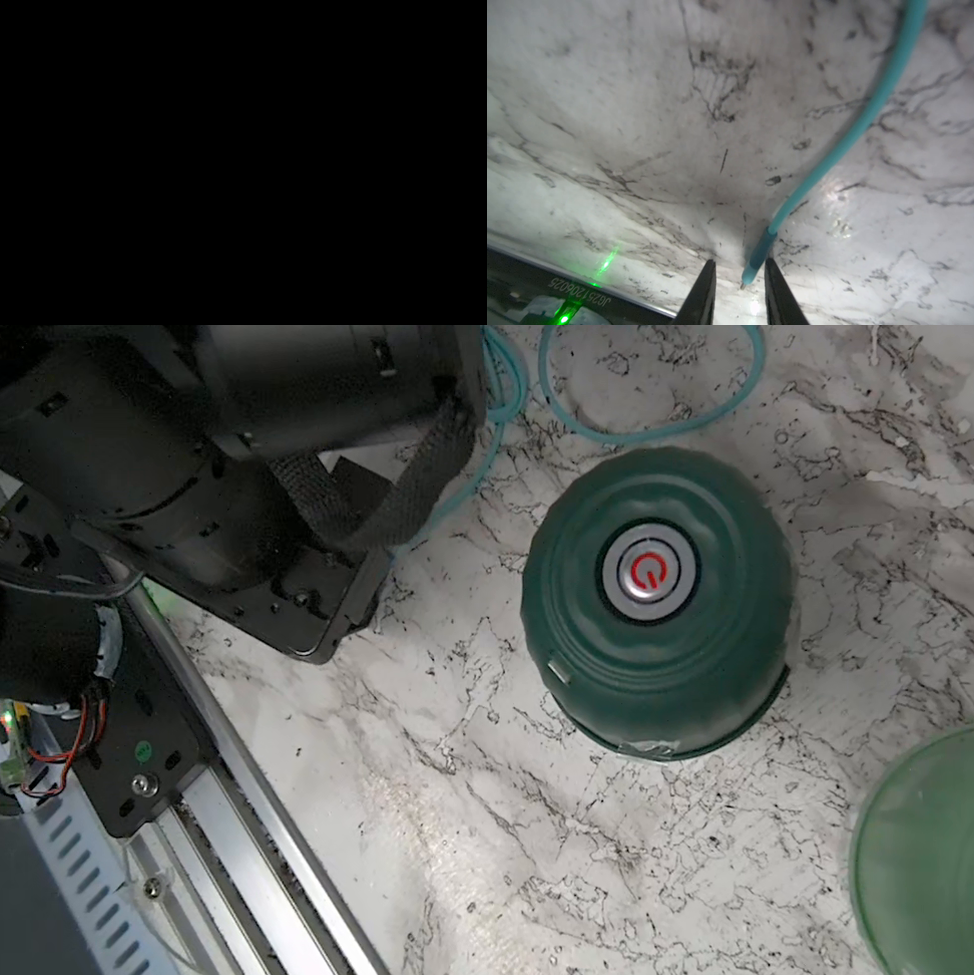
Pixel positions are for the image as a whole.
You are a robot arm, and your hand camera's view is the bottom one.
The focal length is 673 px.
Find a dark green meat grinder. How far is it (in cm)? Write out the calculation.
Pixel: (652, 610)
Edges: (523, 603), (793, 603)
Size in the image = 793 − 523 = 270 px
Real size ≈ 7.6 cm
Distance = focal length × real size ÷ size in the image = 673 × 7.6 ÷ 270 = 18.9 cm
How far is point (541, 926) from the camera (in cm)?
29.9
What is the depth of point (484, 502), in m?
0.328
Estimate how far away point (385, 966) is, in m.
0.317
